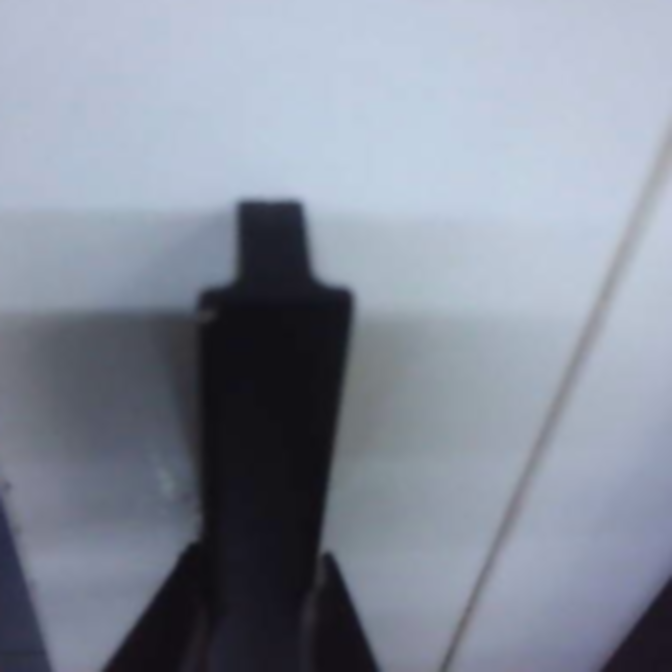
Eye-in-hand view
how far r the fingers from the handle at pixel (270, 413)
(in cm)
My estimate: 3 centimetres.
